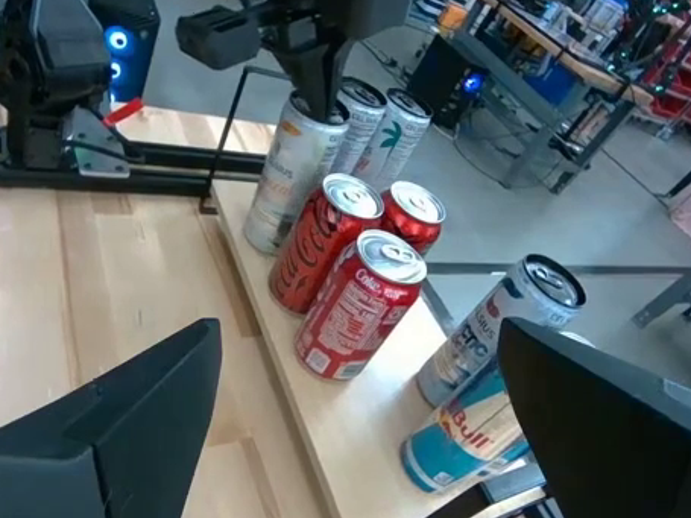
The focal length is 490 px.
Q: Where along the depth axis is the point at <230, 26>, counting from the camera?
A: 29.3 centimeters.
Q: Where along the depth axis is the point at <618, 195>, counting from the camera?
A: 411.3 centimeters.
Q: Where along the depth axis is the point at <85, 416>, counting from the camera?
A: 6.3 centimeters.
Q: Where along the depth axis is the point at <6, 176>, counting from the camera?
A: 46.1 centimeters.
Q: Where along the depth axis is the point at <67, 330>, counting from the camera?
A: 39.3 centimeters.
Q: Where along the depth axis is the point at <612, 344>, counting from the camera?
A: 239.9 centimeters.
